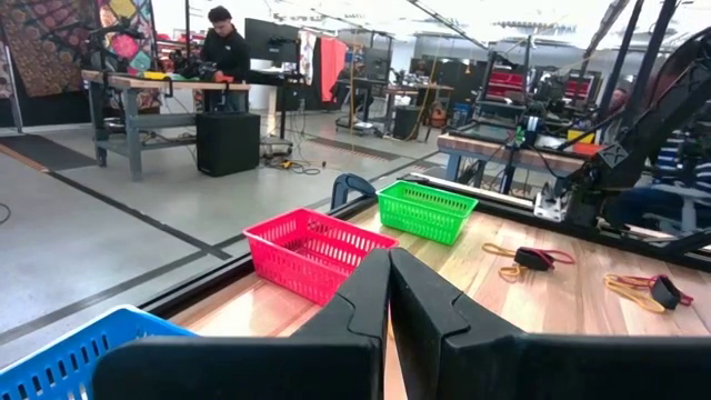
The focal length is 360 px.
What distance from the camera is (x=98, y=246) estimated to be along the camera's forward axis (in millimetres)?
2065

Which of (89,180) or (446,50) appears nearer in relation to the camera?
(89,180)

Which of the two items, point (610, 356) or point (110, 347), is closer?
point (610, 356)

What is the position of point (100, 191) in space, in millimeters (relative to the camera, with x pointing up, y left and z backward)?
(90, 2021, -2800)

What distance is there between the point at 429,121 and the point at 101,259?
4.453m

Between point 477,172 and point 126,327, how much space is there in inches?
107.55

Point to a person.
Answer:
(228,50)

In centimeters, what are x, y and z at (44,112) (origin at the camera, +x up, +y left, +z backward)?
(100.8, 349.2, -397.2)

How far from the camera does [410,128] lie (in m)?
5.463

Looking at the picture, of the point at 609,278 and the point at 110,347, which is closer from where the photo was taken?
the point at 110,347

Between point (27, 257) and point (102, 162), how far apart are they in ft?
5.959

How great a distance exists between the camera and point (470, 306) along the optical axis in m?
0.069

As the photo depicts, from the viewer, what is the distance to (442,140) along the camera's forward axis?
1819 mm

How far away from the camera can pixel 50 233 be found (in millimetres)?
2122

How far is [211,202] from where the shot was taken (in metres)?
2.878

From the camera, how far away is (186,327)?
1.095 ft

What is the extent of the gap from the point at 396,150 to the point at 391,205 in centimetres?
473.9

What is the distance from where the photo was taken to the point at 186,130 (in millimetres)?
3928
